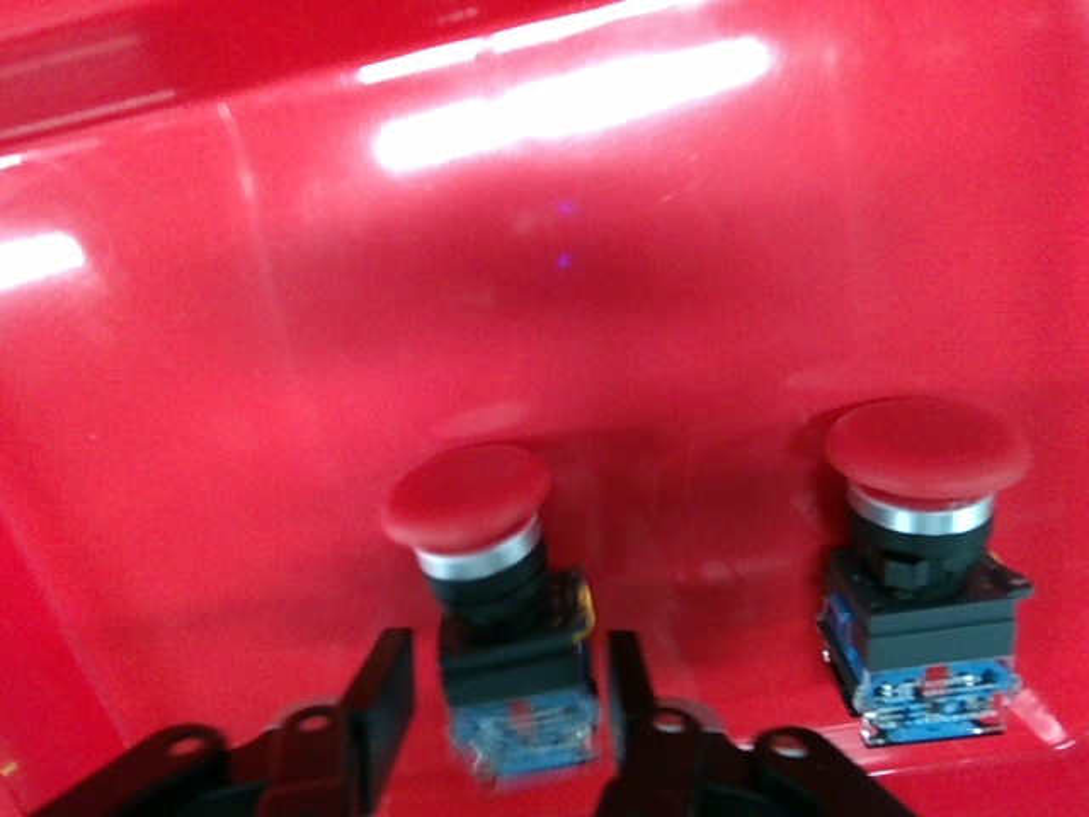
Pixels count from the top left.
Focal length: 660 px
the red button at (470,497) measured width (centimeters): 3.9
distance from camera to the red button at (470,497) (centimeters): 14.3
